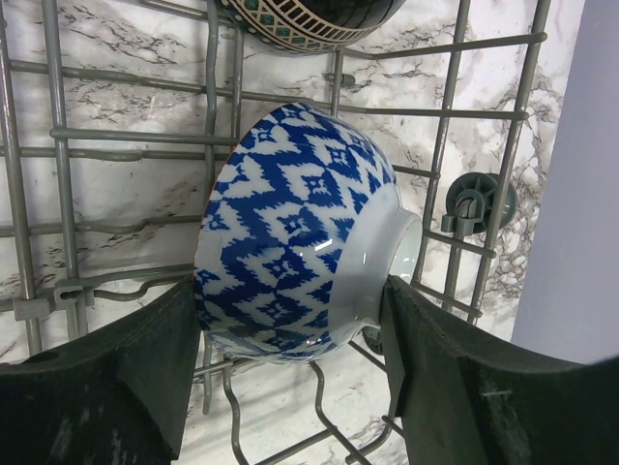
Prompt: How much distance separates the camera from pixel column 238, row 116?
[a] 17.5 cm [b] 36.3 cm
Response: [a]

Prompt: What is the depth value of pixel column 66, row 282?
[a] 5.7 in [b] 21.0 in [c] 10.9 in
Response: [a]

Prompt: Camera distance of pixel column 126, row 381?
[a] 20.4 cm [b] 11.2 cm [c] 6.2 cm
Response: [c]

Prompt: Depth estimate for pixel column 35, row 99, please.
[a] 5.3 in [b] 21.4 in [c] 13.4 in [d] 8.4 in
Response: [a]

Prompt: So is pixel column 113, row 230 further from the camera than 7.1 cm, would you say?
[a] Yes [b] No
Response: [a]

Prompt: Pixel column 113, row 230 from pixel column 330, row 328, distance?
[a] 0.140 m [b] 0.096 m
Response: [b]

